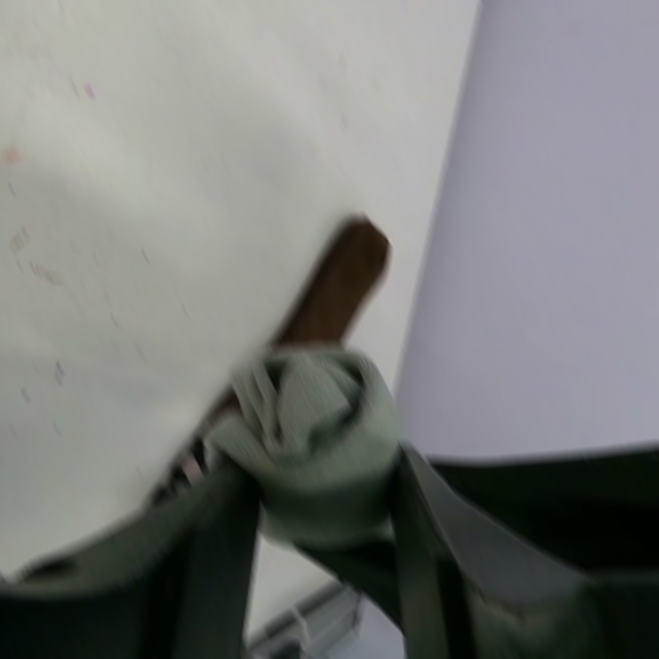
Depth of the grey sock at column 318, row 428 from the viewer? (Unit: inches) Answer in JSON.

{"estimate_in": 5.0}

